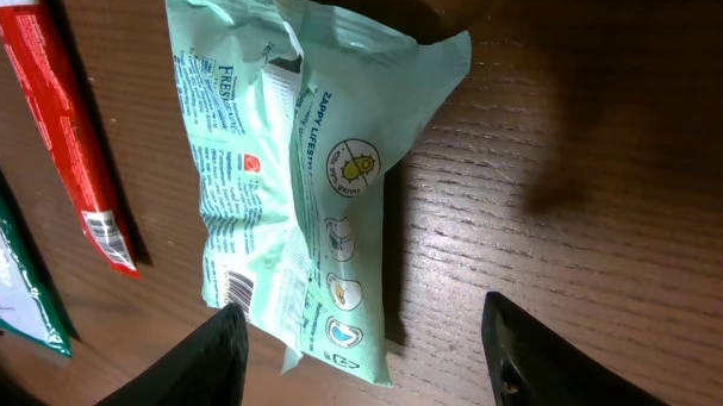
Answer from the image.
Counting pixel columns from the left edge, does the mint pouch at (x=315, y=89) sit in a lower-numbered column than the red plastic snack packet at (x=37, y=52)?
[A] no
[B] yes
A
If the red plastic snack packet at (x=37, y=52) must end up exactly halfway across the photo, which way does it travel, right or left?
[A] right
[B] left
A
